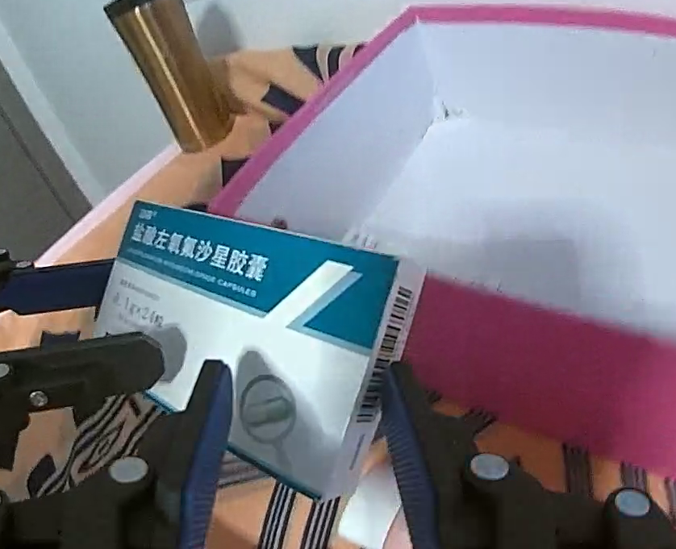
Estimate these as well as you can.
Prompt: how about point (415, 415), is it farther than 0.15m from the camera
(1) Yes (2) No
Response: 2

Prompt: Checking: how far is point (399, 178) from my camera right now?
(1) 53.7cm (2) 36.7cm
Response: 2

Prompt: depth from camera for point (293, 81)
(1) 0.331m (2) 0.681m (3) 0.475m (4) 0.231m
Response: 3

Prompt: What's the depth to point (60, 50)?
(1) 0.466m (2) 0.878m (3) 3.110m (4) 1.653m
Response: 2

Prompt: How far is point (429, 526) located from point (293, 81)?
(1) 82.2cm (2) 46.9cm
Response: 2

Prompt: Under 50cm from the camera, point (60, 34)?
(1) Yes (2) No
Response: 2

